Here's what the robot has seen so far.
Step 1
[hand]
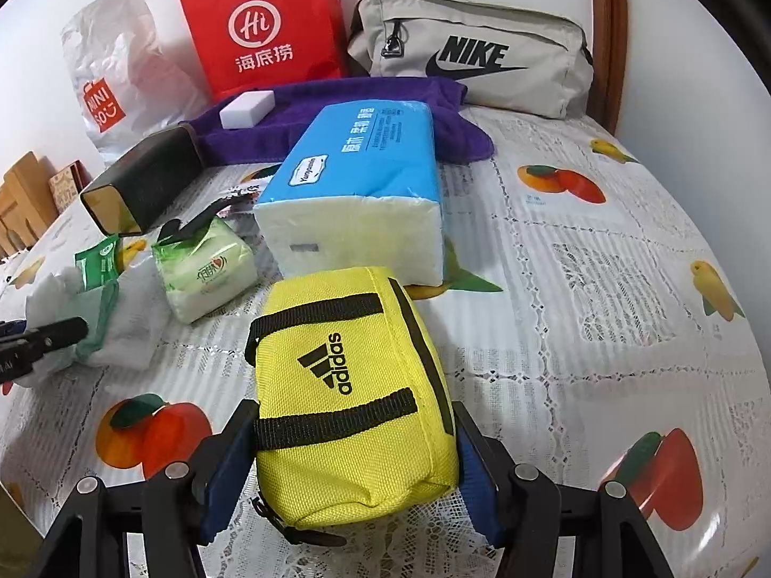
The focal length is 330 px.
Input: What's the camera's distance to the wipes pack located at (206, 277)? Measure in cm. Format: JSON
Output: {"estimate_cm": 16.0}
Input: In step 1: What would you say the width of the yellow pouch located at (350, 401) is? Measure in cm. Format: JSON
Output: {"estimate_cm": 6.4}
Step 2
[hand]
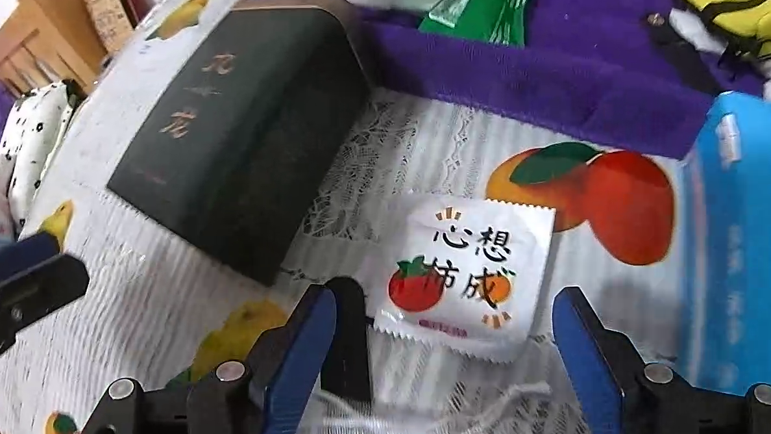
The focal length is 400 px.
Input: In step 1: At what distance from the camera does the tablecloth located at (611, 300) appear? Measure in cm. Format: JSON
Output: {"estimate_cm": 14.5}
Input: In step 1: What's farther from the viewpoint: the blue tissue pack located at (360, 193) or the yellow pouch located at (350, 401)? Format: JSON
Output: {"estimate": "blue tissue pack"}
